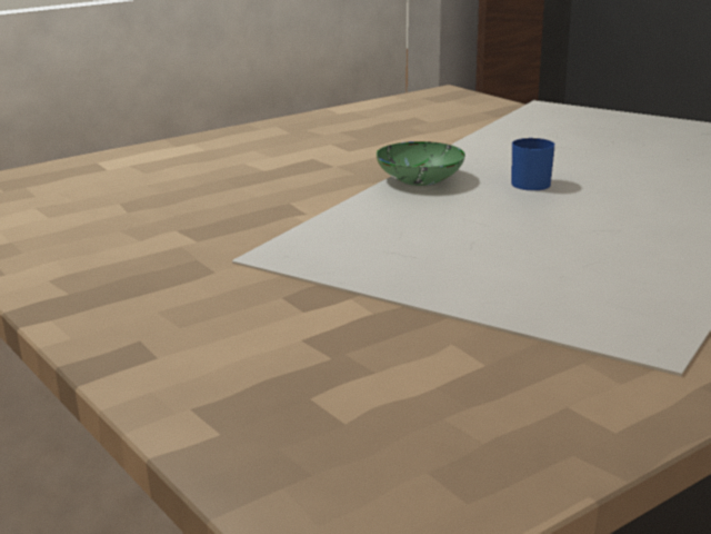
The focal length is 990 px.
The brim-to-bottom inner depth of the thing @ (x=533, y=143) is 40 mm.
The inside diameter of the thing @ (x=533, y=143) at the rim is 41 mm.
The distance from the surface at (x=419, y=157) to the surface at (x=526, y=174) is 126 mm.
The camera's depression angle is 23°.
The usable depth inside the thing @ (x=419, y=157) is 22 mm.
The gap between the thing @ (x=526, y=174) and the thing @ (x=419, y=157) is 46 mm.
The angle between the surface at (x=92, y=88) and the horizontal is 90°.
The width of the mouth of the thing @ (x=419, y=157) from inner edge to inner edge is 89 mm.
